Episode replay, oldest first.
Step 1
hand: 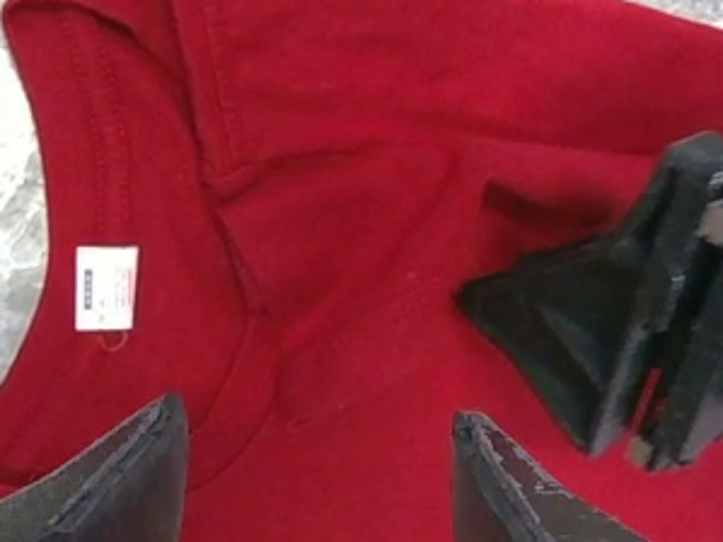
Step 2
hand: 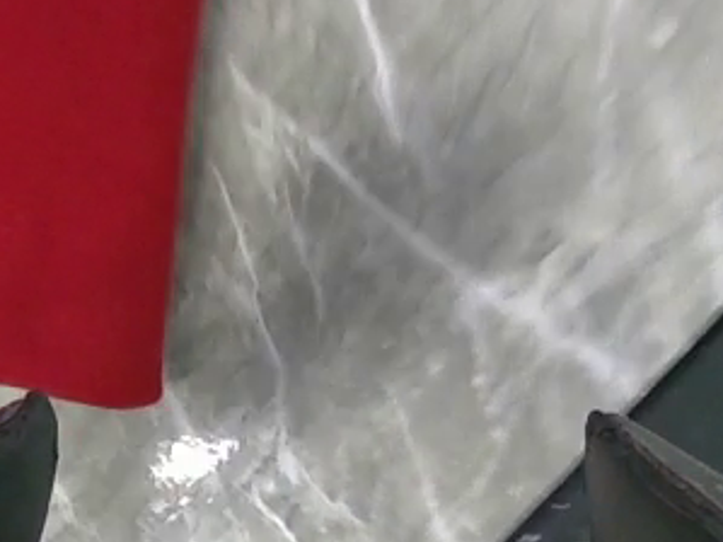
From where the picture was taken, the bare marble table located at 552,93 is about 10.4 inches away.
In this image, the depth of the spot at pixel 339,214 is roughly 10.0 inches.
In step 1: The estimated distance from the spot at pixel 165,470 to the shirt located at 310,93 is 8.1 inches.
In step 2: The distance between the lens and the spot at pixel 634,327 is 10.9 inches.
